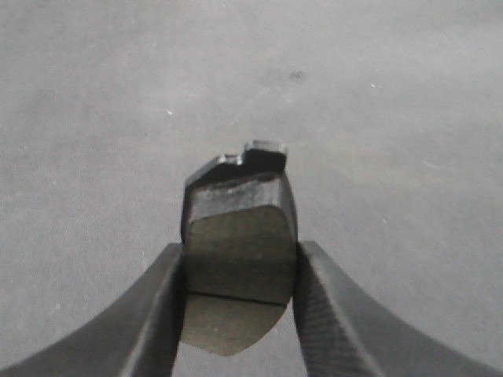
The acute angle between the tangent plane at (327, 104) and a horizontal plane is 0 degrees.
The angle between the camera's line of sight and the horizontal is 51 degrees.
